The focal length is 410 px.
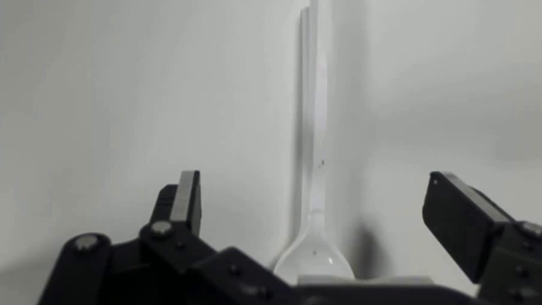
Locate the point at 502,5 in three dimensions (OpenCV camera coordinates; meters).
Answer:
(0.103, -0.066, 0.193)

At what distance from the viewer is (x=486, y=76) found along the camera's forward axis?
0.20m

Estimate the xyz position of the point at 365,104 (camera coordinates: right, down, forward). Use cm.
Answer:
(4.4, -2.2, 19.6)

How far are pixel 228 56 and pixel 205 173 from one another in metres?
0.06

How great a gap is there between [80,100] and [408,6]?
159 millimetres

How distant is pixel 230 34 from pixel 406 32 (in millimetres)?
80

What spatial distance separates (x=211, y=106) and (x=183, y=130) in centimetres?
1.7

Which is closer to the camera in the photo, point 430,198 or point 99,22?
point 430,198

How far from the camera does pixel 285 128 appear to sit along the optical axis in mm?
196

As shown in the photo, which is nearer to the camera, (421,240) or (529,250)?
(529,250)

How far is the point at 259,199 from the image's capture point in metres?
0.20

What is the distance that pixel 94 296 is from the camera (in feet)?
0.28

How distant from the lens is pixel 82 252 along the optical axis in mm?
101

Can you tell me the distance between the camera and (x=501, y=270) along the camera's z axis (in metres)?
0.10

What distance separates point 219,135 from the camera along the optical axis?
0.19 m

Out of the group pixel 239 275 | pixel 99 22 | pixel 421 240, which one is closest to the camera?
pixel 239 275

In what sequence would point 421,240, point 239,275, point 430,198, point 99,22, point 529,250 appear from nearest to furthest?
point 239,275 < point 529,250 < point 430,198 < point 99,22 < point 421,240

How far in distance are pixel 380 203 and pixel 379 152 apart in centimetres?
2.4

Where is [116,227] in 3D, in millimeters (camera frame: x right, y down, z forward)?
(-76, 37, 198)

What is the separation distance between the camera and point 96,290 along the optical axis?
0.290 ft

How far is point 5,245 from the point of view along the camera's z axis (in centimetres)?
19.6

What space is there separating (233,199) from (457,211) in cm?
9.6
